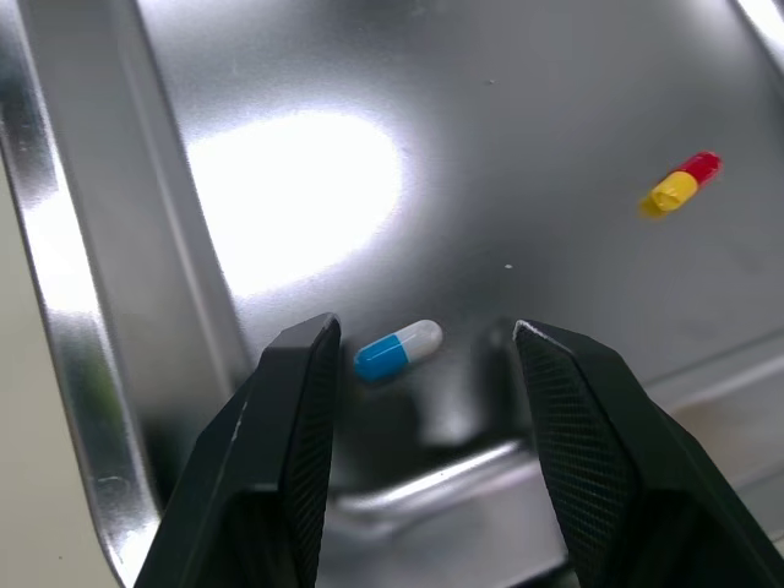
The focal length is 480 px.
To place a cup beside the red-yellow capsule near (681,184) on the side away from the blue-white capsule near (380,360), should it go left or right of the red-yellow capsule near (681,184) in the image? right
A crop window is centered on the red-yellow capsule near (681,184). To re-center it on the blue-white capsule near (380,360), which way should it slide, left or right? left
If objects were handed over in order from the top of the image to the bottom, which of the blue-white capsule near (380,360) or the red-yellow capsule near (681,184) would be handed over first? the red-yellow capsule
